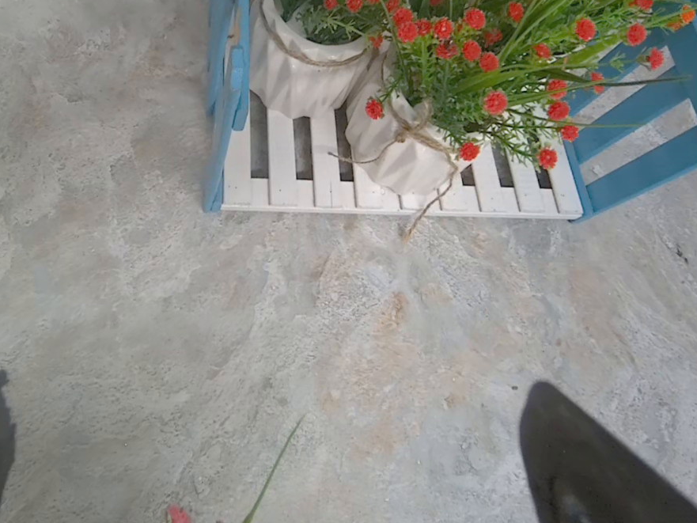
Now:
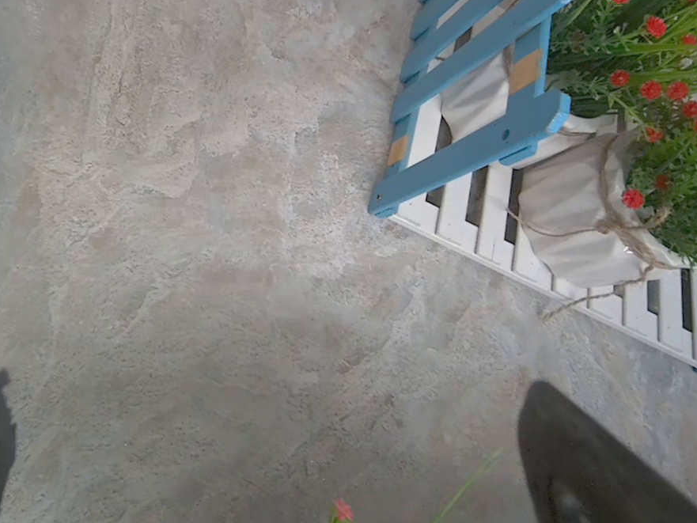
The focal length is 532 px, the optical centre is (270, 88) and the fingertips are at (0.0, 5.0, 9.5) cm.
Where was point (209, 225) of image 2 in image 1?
[38, 294]
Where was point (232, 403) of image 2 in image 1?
[103, 458]
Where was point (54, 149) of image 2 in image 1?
out of view
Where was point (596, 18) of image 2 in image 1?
out of view
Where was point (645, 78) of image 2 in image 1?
out of view
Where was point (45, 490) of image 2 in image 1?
out of view
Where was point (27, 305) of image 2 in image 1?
out of view
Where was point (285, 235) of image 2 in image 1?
[122, 270]
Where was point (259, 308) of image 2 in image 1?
[110, 353]
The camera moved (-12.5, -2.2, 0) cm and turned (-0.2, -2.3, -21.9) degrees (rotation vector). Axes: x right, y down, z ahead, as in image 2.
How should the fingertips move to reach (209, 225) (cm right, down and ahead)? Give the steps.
Match in image 1: (38, 294)
Lens distortion: small
With the camera's turn undone = (38, 294) rotated by (0.2, 2.3, 21.9) degrees = (5, 193)
Shift in x = 5 - 209 = -204 px
Pixels from centre = 5 - 270 = -265 px
Depth = (focal length · move right - pixels from centre · move ahead) / shift = (532 · (-12.5) - (-265) · 0) / (-204) = (-6650 - 0) / (-204) = -6650 / (-204) = 32.6 cm
Right of the camera ≈ -3.8 cm
Down from the camera ≈ 7.8 cm
From the fingertips = (right, down, depth) - fingertips = (-3.8, 7.8, 32.6) - (0.0, 5.0, 9.5) = (-3.8, 2.8, 23.1) cm
Between the fingers? no
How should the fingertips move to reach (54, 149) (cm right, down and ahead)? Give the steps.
Match in image 1: out of view, so can't triangulate
Depth by eye ≈ 32.3 cm
Right of the camera ≈ -13.1 cm
Down from the camera ≈ 3.4 cm
From the fingertips = (right, down, depth) - fingertips = (-13.1, 3.4, 32.3) - (0.0, 5.0, 9.5) = (-13.1, -1.6, 22.8) cm
Between the fingers? no
